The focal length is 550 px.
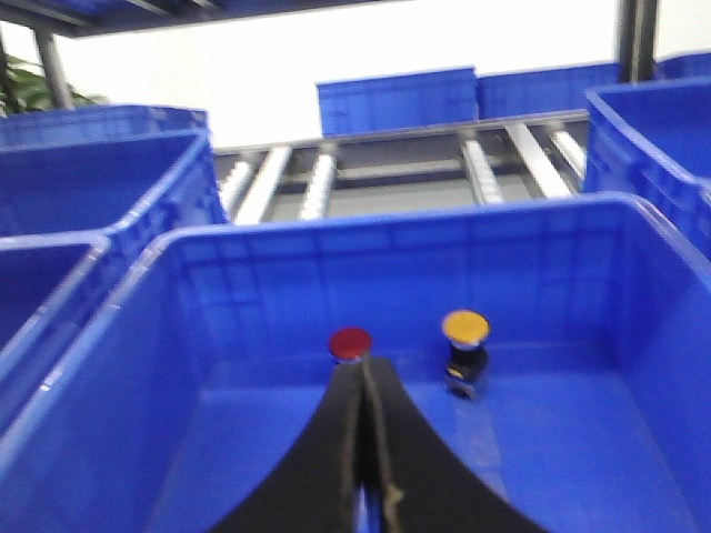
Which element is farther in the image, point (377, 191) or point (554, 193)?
point (377, 191)

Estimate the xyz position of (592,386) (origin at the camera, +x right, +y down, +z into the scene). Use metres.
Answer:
(0.218, 0.121, 0.500)

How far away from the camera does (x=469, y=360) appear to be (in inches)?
19.05

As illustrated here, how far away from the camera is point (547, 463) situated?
0.437 metres

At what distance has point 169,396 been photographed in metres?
0.481

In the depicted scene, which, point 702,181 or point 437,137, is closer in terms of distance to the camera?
point 702,181

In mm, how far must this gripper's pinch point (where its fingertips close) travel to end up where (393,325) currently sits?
435

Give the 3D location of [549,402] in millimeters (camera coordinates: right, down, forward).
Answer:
(176, 133, 491)

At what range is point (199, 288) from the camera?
536 millimetres

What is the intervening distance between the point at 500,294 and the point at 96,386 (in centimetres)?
35.3

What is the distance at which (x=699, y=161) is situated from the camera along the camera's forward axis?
2.573 ft

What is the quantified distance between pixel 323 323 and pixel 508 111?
152.6cm

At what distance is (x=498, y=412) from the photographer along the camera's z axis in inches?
19.24

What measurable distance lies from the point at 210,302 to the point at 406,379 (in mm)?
208

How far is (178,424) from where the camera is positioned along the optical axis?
494mm

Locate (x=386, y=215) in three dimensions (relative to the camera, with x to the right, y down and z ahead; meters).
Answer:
(0.031, -0.034, 0.495)

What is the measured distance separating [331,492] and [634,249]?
45.7 cm

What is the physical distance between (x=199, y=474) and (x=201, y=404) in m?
0.080

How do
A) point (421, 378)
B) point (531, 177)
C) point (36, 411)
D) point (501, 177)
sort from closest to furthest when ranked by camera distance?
point (36, 411) < point (421, 378) < point (531, 177) < point (501, 177)

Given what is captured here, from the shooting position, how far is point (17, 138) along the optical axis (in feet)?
5.296

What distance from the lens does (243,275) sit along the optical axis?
0.527 meters

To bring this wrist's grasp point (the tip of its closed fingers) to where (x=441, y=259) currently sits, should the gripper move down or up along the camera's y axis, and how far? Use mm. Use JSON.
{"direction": "up", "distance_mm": 27}

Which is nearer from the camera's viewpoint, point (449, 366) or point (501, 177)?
point (449, 366)

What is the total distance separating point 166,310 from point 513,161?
32.44 inches

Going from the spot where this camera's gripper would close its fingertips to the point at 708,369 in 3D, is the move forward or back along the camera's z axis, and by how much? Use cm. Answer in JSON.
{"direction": "forward", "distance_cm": 24.3}

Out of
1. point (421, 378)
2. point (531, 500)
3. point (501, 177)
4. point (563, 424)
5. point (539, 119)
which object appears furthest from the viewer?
point (539, 119)

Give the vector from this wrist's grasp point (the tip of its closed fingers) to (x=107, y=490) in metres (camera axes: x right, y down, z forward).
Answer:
(-0.171, 0.130, 0.262)
